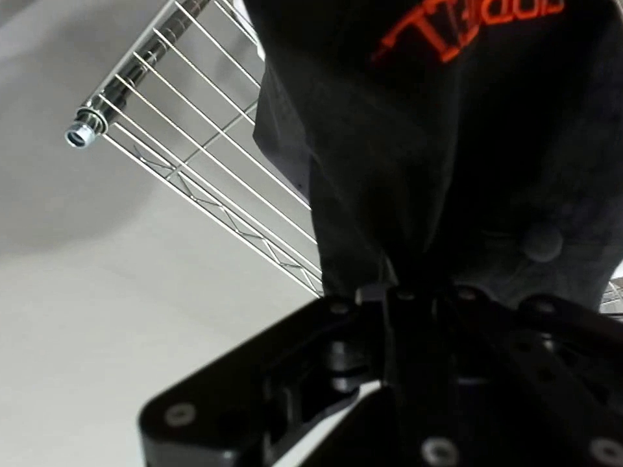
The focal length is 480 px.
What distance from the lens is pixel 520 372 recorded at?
0.089 metres

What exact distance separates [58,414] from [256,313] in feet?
1.052

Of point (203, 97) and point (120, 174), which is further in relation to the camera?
point (203, 97)

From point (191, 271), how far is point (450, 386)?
0.733 metres

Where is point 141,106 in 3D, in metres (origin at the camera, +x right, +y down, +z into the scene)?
(-0.307, -0.231, 0.872)

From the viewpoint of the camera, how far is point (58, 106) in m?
0.781

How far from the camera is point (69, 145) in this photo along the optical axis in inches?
29.93

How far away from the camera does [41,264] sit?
0.660 m

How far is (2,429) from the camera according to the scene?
0.559 metres

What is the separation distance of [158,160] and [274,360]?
403 mm

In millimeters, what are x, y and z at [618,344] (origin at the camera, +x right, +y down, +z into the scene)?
(68, 25, 104)

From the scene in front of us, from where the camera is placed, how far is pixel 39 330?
2.048 feet

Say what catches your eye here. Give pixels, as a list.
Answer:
- cap (375, 148)

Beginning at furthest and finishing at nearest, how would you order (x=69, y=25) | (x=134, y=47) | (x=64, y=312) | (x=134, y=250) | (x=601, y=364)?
(x=69, y=25), (x=134, y=250), (x=64, y=312), (x=134, y=47), (x=601, y=364)

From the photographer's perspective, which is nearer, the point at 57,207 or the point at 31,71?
the point at 57,207

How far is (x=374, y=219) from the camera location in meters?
0.158

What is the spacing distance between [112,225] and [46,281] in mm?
128

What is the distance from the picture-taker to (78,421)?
60.6 centimetres
